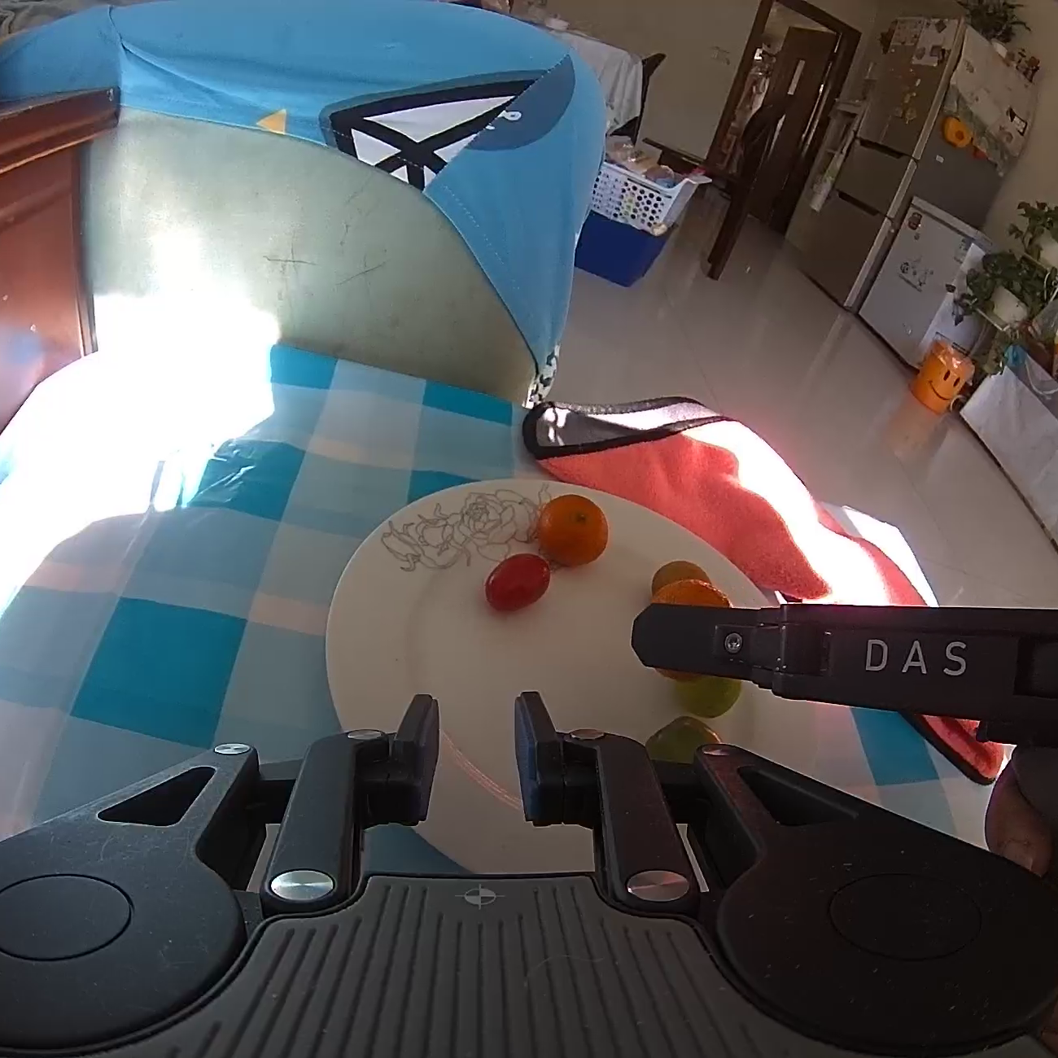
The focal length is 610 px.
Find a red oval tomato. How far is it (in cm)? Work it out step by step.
Position in the image: (519, 578)
Endpoints: (492, 607), (542, 558)
Size in pixels = √((542 − 492)² + (607 − 558)²) = 70 px
Actual size ≈ 2.8 cm
Distance = focal length × actual size ÷ size in pixels = 610 × 2.8 ÷ 70 = 24.4 cm
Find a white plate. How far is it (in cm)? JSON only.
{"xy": [410, 622], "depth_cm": 22.8}
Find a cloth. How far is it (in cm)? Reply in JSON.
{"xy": [691, 465], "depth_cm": 33.5}
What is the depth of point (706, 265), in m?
2.058
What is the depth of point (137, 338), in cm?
33.9
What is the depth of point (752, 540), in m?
0.302
